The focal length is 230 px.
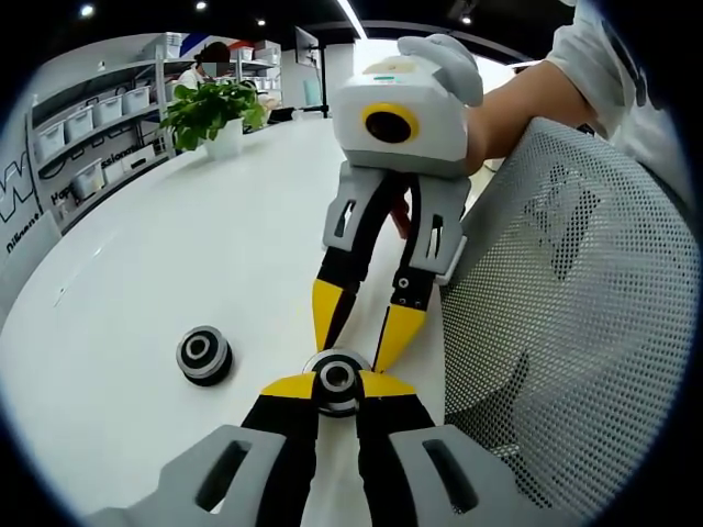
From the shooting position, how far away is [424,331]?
16.8 centimetres

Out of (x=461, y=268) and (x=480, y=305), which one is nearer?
(x=480, y=305)

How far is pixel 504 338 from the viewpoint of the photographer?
5.67 inches

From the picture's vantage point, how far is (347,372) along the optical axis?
0.124 m

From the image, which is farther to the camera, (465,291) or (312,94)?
(312,94)

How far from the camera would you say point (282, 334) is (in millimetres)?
165

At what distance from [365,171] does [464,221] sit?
0.447 feet

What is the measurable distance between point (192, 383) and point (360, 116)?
19.9 centimetres

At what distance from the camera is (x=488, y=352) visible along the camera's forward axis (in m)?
0.152

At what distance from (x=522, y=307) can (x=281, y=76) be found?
529.9 cm

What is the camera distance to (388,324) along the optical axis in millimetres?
126

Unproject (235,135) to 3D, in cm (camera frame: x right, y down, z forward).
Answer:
(-37.1, -44.3, 62.3)

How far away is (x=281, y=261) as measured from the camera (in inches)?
8.98

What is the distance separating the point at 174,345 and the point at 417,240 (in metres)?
0.203

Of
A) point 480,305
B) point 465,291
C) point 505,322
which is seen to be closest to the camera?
point 505,322

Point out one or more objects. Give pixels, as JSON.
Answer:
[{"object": "mesh chair", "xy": [572, 296]}]

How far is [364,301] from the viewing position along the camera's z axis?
19.1 cm

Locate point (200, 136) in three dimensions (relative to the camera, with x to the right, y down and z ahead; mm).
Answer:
(-461, -414, 541)
